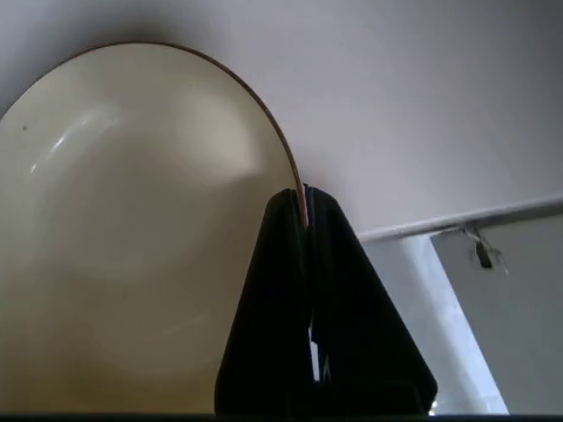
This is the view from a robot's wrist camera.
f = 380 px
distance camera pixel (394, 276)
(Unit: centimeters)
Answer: 55.9
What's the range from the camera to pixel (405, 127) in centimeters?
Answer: 19.4
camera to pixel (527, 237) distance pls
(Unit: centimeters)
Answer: 29.4
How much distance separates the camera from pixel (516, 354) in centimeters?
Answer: 36.8
